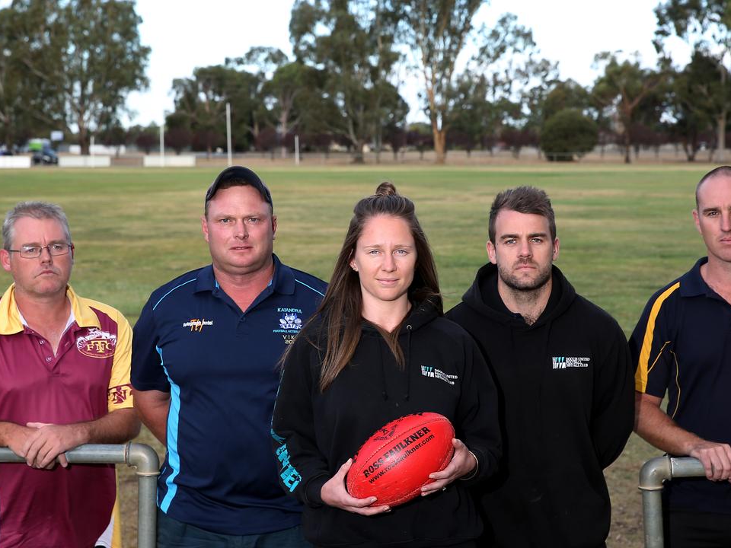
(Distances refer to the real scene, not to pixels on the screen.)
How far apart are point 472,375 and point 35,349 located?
1.87 m

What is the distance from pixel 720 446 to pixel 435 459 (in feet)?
3.42

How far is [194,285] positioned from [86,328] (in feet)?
1.71

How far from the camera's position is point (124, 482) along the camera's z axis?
24.5ft

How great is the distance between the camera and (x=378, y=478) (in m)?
3.16

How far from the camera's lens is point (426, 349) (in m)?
3.48

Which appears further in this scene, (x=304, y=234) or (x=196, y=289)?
(x=304, y=234)

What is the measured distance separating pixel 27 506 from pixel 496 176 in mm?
55660

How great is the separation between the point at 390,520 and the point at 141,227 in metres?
24.5

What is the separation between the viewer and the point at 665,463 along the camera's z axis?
326 cm

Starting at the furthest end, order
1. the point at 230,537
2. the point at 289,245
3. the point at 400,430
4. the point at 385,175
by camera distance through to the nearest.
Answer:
the point at 385,175 > the point at 289,245 > the point at 230,537 > the point at 400,430

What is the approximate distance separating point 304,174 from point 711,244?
61.8 m

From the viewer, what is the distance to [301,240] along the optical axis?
76.7 feet

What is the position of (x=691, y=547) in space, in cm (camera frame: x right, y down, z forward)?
(131, 110, 411)

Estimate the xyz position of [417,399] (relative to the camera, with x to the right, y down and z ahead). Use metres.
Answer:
(0.17, 0.42, 3.42)

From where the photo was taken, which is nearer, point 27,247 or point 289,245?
point 27,247

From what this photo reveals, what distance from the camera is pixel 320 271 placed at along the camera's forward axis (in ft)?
57.9

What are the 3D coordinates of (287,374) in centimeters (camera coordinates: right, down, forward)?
(-26, 34, 347)

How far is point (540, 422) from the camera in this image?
3896 millimetres

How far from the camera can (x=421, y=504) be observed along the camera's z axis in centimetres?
340

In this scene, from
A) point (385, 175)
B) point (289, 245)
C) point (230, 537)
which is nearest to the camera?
point (230, 537)

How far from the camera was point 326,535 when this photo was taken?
11.2 ft

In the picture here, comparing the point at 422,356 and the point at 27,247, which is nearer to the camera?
the point at 422,356
